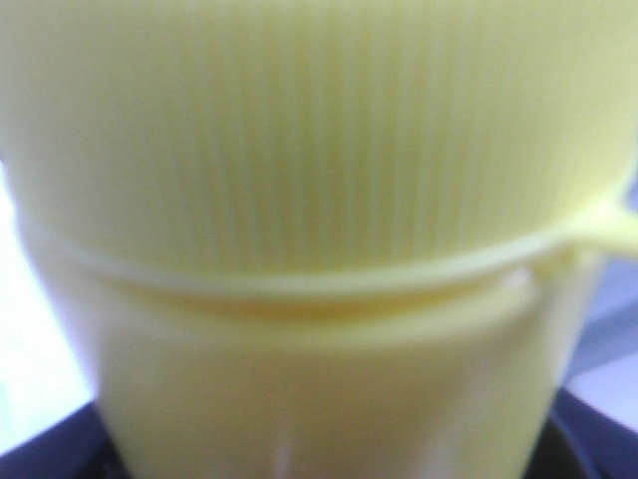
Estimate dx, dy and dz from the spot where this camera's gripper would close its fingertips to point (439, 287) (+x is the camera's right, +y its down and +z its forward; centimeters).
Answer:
(2.7, -1.7, 0.3)

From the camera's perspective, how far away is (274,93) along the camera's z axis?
0.091 meters

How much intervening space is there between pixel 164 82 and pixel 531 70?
0.383 feet

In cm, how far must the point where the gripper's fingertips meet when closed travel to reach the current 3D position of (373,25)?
8.0

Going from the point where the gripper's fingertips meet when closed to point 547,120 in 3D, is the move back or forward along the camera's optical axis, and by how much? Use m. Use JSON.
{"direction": "forward", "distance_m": 0.078}

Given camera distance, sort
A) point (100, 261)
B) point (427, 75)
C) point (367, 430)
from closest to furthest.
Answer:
point (367, 430), point (427, 75), point (100, 261)

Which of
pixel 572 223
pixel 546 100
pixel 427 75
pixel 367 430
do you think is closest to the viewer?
pixel 367 430

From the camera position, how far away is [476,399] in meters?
0.068

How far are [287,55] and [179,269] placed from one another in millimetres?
54

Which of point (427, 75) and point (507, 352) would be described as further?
point (507, 352)

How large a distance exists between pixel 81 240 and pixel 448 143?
0.545 feet

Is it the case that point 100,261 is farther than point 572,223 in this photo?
No

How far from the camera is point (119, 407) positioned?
0.062 m

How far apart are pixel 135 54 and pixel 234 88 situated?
0.018 m

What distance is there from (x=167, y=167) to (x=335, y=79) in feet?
0.121

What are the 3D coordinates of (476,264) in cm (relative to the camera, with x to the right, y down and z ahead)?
(4.2, 1.0, 12.8)

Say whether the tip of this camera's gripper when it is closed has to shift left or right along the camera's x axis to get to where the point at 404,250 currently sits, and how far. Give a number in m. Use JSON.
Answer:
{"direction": "right", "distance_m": 0.018}

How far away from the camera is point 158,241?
11.1 cm

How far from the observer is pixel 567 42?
0.548ft

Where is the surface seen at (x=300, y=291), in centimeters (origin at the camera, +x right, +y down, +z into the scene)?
(-0.3, 1.4, 11.1)

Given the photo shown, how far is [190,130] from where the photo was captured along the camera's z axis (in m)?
0.093

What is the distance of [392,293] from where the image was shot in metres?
0.115

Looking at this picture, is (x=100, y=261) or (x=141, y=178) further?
(x=100, y=261)

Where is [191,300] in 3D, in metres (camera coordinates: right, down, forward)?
(-0.028, 0.017, 0.112)

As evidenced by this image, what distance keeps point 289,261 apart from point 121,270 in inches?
1.66

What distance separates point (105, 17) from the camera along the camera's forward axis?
0.092 metres

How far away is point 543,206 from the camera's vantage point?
24.4 cm
